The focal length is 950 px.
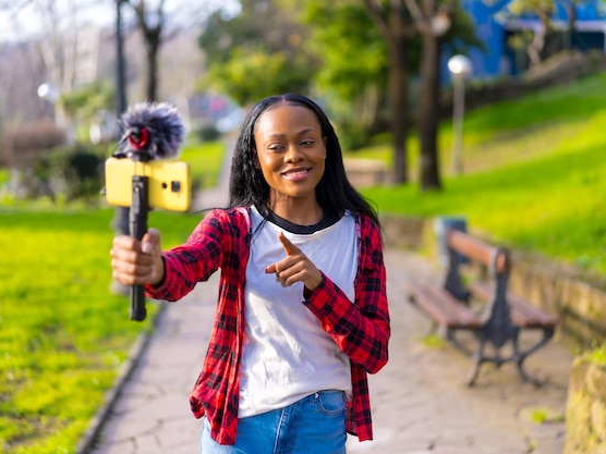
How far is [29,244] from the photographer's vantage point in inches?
494

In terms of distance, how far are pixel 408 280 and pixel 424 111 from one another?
6.17m

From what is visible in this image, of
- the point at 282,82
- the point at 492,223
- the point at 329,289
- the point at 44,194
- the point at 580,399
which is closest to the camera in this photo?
the point at 329,289

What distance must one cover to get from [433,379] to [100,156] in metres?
14.1

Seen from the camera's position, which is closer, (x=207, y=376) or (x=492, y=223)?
(x=207, y=376)

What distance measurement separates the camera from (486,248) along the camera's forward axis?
7.58 m

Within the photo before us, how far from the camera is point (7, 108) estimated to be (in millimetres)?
41674

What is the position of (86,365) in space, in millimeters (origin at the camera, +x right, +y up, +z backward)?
(-1582, -1012, -6940)

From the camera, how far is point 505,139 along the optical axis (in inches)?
942

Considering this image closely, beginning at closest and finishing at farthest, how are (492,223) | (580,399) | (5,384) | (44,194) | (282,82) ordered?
(580,399) → (5,384) → (492,223) → (44,194) → (282,82)

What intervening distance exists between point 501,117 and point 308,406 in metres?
24.7

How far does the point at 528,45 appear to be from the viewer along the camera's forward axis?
106 feet

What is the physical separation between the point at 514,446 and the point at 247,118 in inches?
138

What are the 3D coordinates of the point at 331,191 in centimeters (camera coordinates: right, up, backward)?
(8, 10, -271)

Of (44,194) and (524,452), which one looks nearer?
(524,452)

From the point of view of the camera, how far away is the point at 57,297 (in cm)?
920

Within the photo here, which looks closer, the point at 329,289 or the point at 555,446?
the point at 329,289

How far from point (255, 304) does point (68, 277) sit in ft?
26.8

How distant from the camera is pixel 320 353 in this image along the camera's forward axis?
2.54 meters

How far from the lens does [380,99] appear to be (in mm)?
32509

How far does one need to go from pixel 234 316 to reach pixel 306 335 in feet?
0.70

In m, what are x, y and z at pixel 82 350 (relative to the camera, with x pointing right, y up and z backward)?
(-1.70, -0.95, -7.32)

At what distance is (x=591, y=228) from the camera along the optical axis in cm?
959
